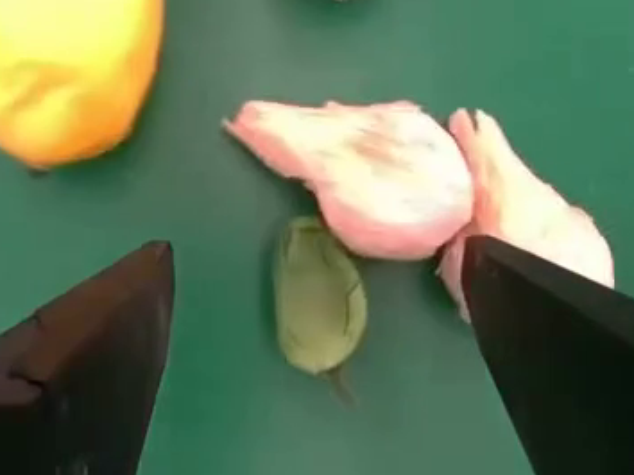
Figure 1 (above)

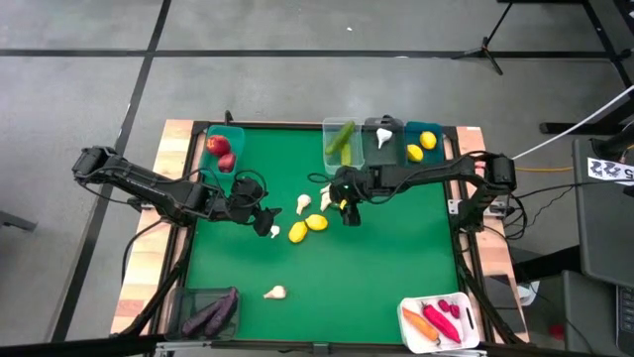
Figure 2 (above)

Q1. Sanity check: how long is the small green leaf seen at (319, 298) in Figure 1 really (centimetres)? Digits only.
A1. 4.4

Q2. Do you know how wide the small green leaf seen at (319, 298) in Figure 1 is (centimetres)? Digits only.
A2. 2.8

